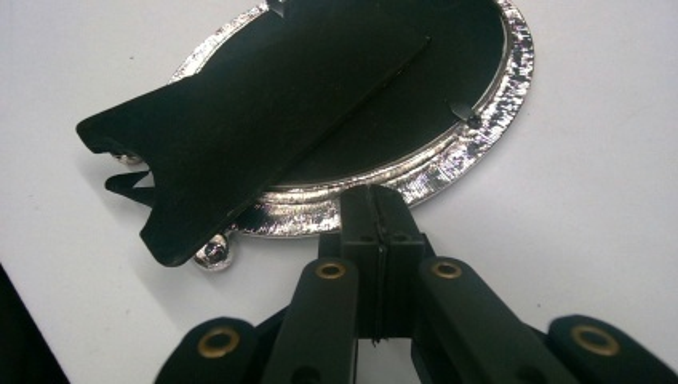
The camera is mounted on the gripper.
The camera's distance to the surface at (517, 16) comes out to 177 millimeters.
The camera's distance to the surface at (430, 132) comes out to 141 millimeters.
The camera's distance to the surface at (514, 50) comes out to 164 millimeters.
The camera's distance to the surface at (411, 170) comes out to 133 millimeters.
The camera's distance to the surface at (568, 309) comes out to 114 millimeters.
